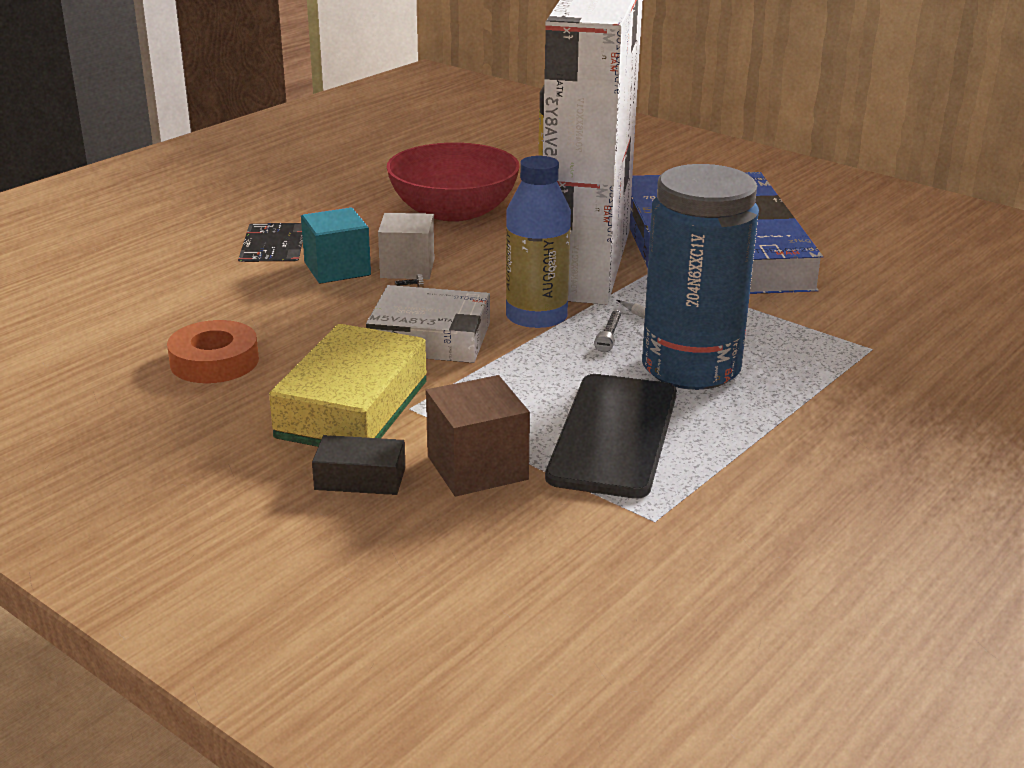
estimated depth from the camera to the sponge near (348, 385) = 0.909 m
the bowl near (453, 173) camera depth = 1.315 m
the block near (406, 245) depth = 1.130 m
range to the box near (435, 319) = 1.017 m
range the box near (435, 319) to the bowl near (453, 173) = 0.338 m
